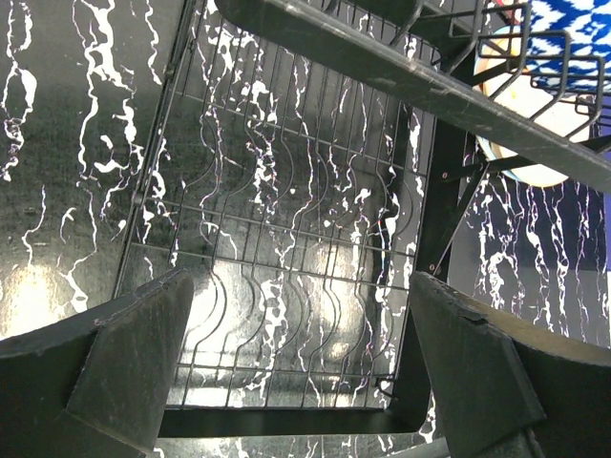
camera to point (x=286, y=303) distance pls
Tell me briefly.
Looking through the camera, point (x=286, y=303) is about 36.0 cm away.
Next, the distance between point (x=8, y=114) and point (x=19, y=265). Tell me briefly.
From point (x=8, y=114) to point (x=19, y=265) it is 11.2 cm.
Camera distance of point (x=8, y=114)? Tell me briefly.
The scene depth at point (x=8, y=114) is 27.3 cm.
